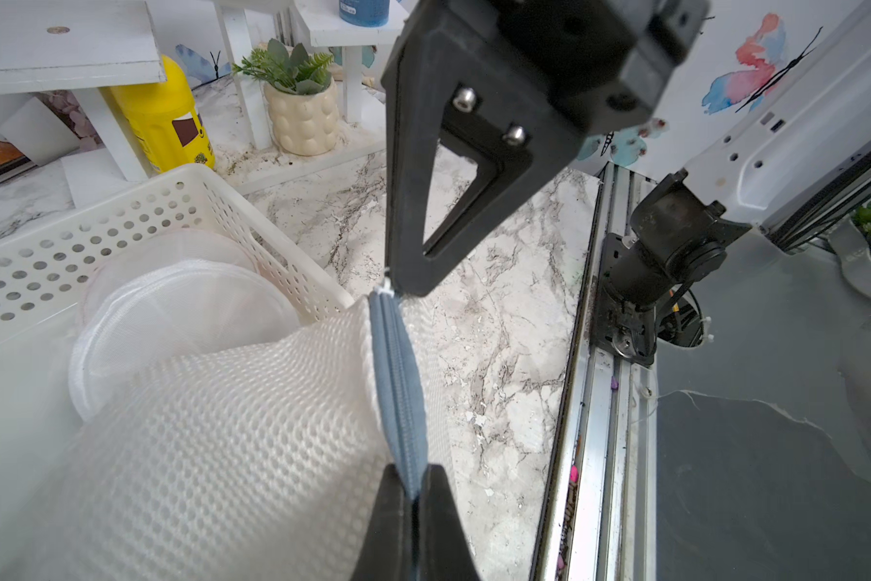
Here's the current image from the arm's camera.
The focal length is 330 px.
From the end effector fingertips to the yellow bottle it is 43.8 cm.
